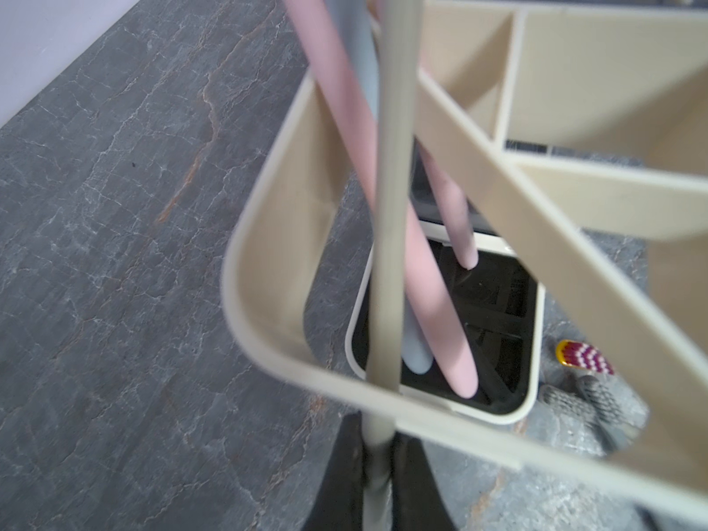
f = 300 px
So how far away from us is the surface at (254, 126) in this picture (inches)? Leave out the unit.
9.0

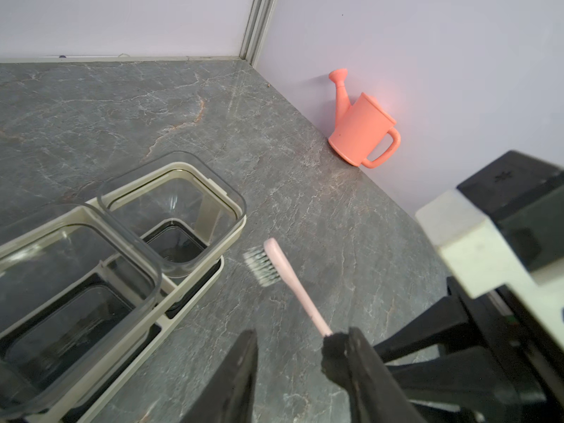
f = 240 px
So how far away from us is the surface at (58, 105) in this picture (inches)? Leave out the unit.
12.1

